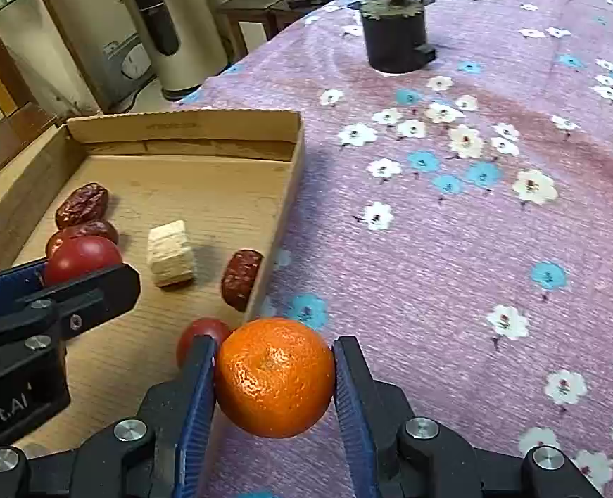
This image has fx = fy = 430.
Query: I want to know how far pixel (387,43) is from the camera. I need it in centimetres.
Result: ~33.2 cm.
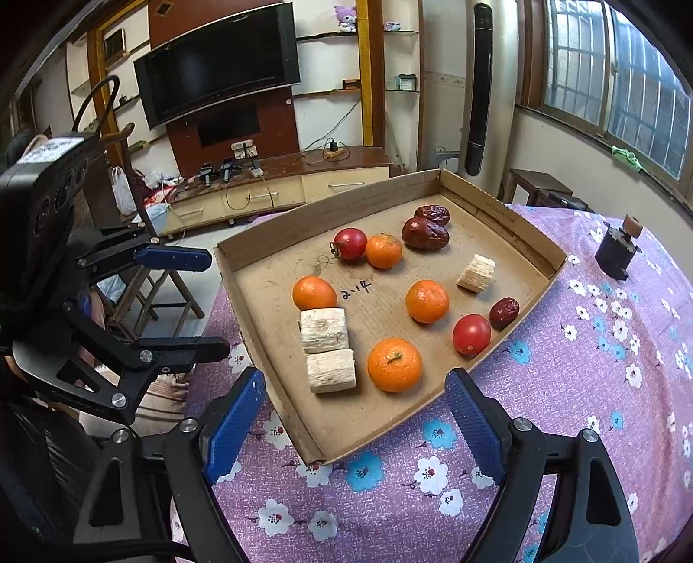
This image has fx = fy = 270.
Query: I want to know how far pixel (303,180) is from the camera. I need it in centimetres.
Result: ~157.8 cm.
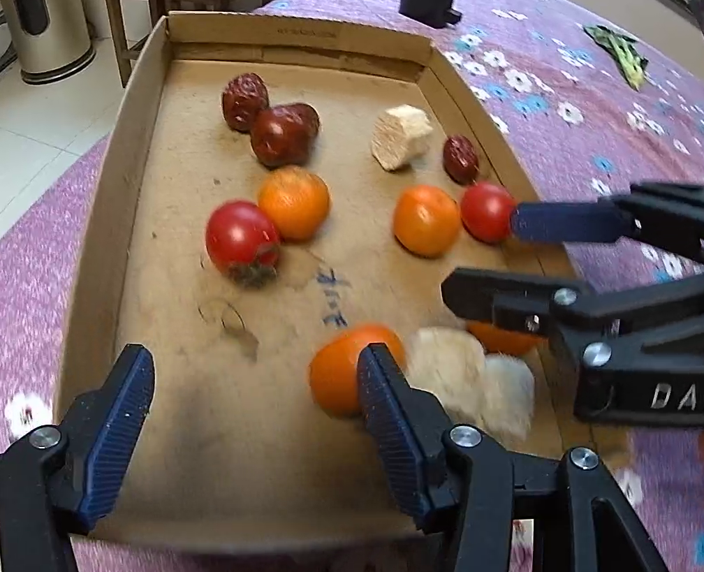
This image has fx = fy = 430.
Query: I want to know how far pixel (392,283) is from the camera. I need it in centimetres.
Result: ~19.7 cm.
